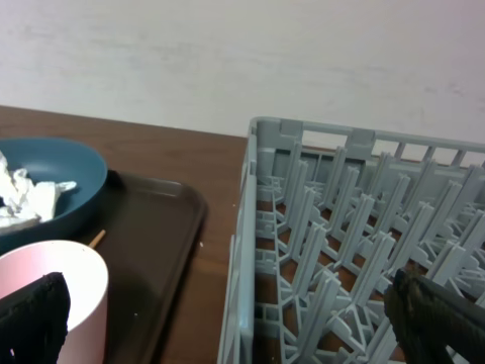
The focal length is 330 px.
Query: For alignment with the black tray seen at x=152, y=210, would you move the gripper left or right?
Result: left
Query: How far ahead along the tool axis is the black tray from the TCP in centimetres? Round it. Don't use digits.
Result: twenty-seven centimetres
